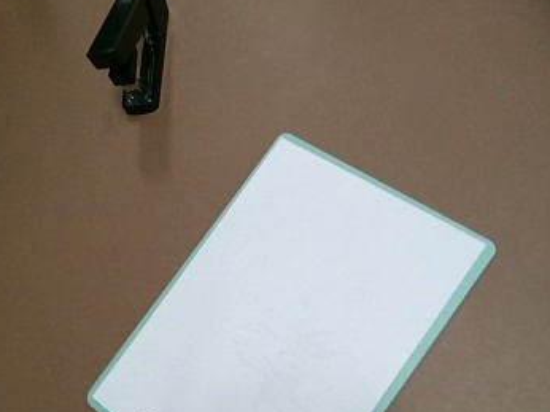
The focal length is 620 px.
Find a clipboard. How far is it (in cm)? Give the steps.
Pixel: (261, 368)
Edge pixels: (183, 265), (384, 408)
Apparent size = sqrt((384 - 183)**2 + (408 - 265)**2) = 247 px
Real size ~ 21.9 cm
Depth = focal length * real size / apparent size = 620 * 21.9 / 247 = 55.0 cm
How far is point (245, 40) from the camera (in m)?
0.632
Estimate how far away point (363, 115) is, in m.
0.564
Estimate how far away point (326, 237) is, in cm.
53.6
